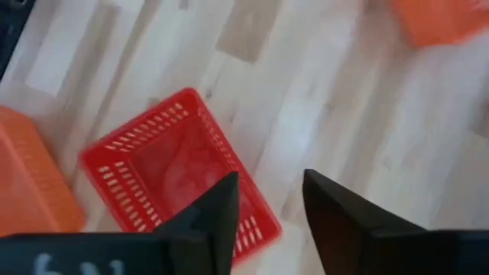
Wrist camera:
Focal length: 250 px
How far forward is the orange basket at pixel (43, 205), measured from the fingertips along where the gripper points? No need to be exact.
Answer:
9 cm more.
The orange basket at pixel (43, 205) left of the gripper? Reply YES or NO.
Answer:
YES
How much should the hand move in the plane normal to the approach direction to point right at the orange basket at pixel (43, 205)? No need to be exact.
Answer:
You'd move 19 cm to the left and 8 cm down.
